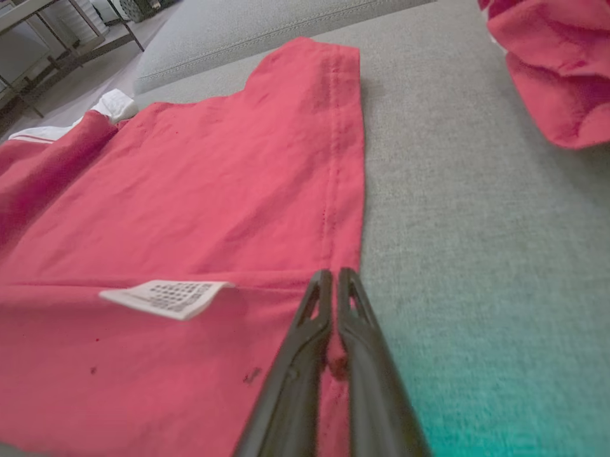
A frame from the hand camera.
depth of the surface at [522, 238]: 11.2 cm
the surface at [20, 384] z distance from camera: 14.5 cm
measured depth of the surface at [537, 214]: 11.6 cm
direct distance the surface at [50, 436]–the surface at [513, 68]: 25.8 cm
